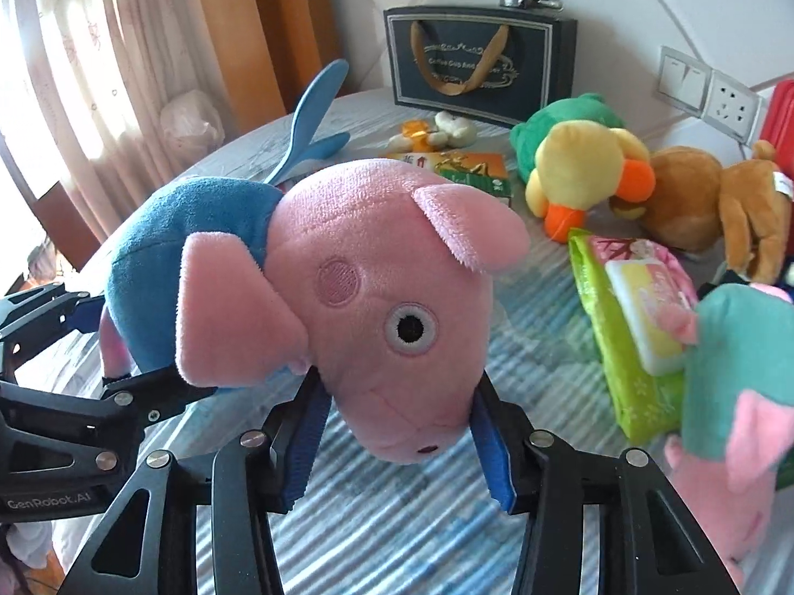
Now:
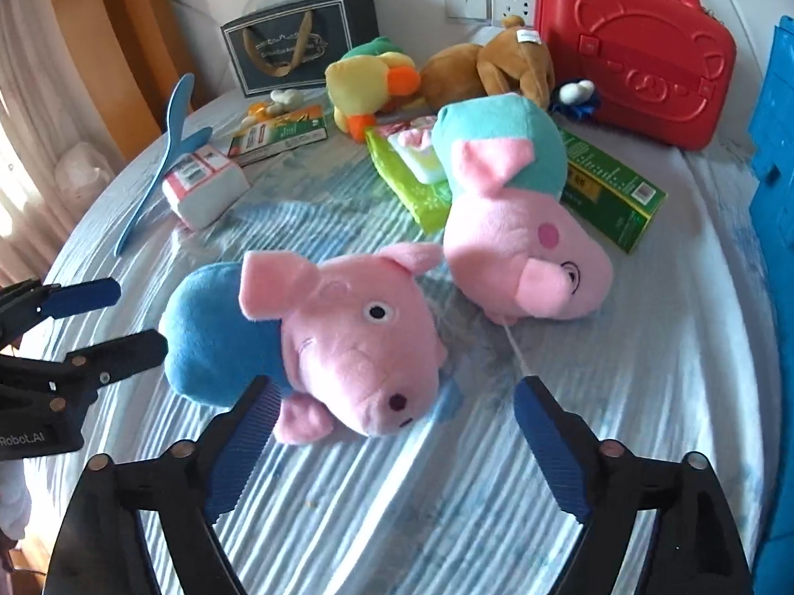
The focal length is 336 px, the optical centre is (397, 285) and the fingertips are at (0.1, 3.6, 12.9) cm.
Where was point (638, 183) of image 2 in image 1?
out of view
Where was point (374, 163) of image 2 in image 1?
[580, 299]
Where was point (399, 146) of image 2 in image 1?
[625, 293]
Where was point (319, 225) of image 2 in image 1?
[487, 368]
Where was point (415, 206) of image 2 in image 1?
[634, 414]
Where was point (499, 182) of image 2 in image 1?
[760, 473]
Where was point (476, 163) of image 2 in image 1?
[753, 438]
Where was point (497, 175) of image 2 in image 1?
[764, 462]
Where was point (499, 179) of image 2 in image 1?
[762, 469]
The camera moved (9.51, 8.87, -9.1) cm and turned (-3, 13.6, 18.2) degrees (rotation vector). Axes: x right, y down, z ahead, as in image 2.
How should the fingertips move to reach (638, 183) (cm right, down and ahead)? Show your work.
Same point in image 1: out of view, so can't triangulate
Estimated depth ≈ 23.1 cm
Right of the camera ≈ 21.4 cm
Down from the camera ≈ -9.1 cm
From the fingertips = (right, down, depth) - fingertips = (21.4, -9.1, 23.1) - (0.1, 3.6, 12.9) = (21.3, -12.7, 10.2) cm
Between the fingers? no
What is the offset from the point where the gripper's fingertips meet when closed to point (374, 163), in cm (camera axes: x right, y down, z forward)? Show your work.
Same point in image 1: (580, 299)
Lens distortion: too large to triangulate
Estimated depth ≈ 32.7 cm
Right of the camera ≈ -2.3 cm
Down from the camera ≈ -12.5 cm
From the fingertips = (right, down, depth) - fingertips = (-2.3, -12.5, 32.7) - (0.1, 3.6, 12.9) = (-2.4, -16.1, 19.8) cm
Between the fingers? no
